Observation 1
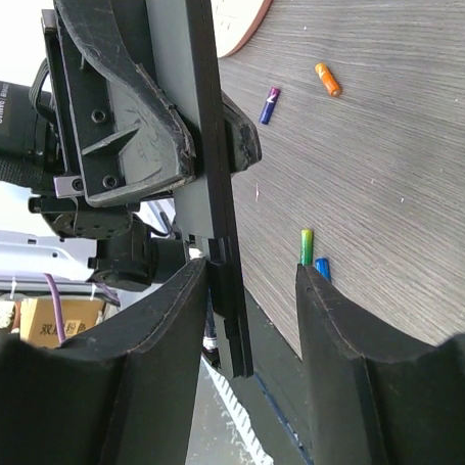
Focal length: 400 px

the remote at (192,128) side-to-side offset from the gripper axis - 2 cm left
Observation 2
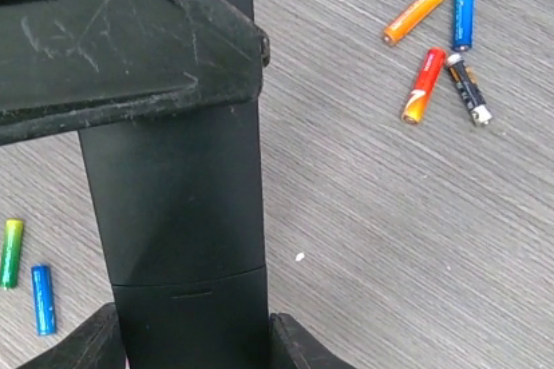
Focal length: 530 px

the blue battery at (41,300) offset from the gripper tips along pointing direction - 10 cm
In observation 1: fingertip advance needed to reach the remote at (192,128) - 2 cm
